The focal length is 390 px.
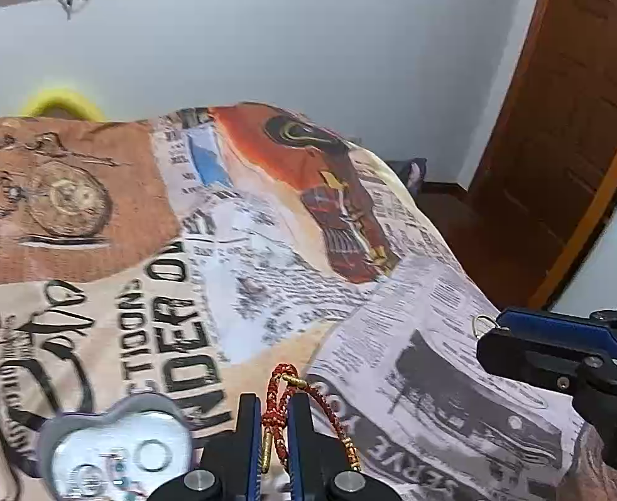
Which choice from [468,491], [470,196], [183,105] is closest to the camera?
[468,491]

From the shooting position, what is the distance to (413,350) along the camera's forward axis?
30.4cm

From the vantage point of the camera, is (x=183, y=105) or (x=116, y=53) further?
(x=183, y=105)

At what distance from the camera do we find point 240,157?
65.7 centimetres

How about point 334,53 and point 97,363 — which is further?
point 334,53

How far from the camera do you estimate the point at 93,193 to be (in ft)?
1.595

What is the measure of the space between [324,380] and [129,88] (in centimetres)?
127.0

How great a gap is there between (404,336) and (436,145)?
1.907 metres

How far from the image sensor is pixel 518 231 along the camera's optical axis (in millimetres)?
1851

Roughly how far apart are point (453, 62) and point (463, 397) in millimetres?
1860

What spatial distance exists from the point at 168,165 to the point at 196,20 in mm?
816

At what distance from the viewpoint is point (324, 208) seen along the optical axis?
0.575 meters

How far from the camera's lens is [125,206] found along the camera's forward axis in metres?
0.510

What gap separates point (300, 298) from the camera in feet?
1.055

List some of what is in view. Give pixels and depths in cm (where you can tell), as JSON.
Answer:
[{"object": "heart-shaped jewelry box", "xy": [114, 456], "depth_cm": 18.5}, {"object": "printed bedspread", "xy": [149, 294], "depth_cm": 30.7}, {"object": "wooden door", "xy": [589, 93]}]

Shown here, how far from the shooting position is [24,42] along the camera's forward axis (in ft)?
2.767

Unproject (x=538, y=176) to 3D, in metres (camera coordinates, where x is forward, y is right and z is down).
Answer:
(1.714, 1.180, -0.419)

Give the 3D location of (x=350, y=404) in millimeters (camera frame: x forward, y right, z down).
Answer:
(234, 28, 99)
